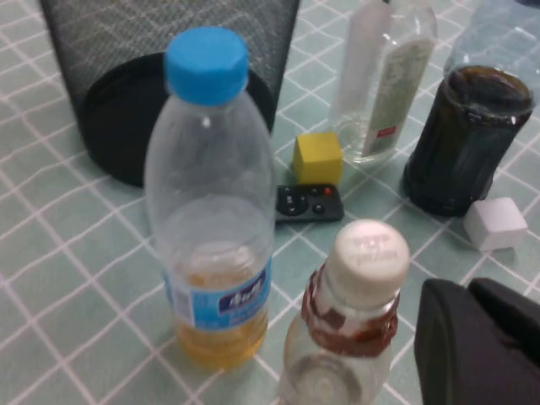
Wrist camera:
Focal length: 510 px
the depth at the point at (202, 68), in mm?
187 mm from the camera.
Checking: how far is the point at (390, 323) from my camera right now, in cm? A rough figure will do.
Its depth is about 22 cm.
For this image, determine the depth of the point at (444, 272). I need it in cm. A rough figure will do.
40 cm or so.
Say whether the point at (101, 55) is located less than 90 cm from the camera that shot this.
Yes.
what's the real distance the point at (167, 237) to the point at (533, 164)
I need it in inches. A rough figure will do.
They're about 15 in apart.
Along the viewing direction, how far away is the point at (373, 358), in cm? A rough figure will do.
That's 23 cm.
